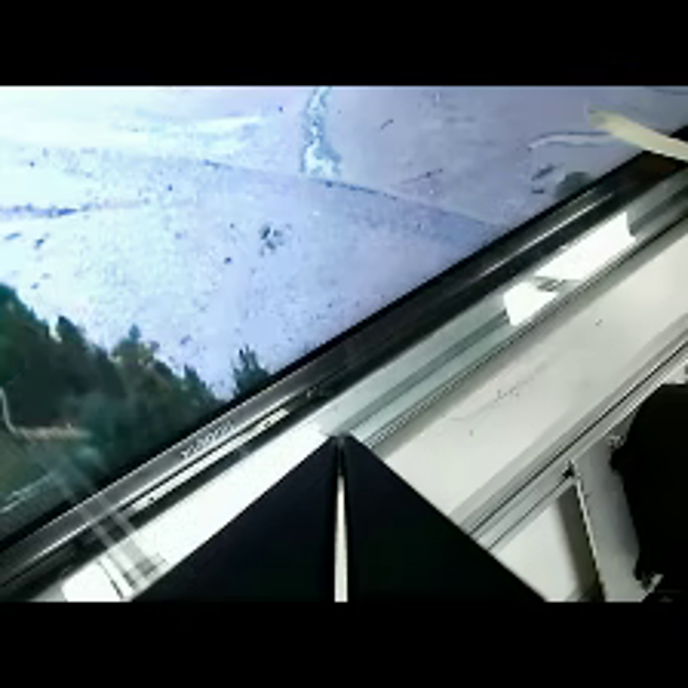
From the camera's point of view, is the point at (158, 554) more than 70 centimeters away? Nope.
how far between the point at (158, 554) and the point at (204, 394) Approximately 7.5 centimeters.
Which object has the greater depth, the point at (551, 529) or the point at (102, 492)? The point at (551, 529).
